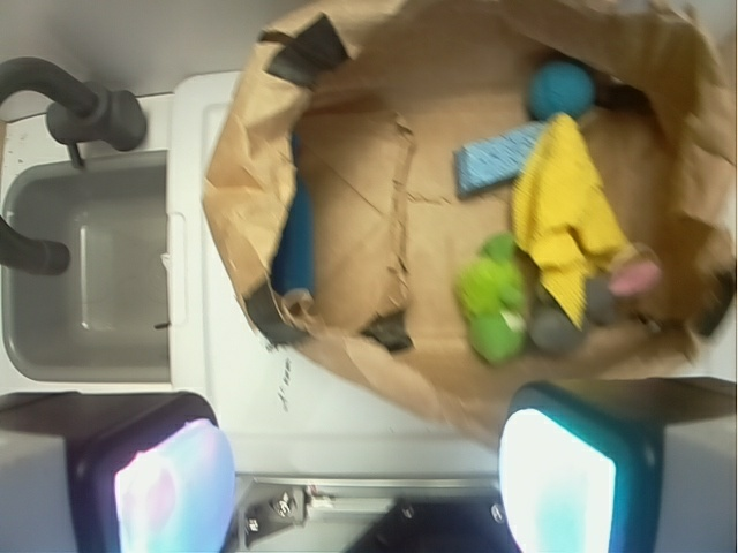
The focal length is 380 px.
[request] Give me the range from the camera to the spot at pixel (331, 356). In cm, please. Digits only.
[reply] 14.7
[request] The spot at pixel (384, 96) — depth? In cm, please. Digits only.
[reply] 26.2
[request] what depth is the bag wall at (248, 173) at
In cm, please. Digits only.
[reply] 16.8
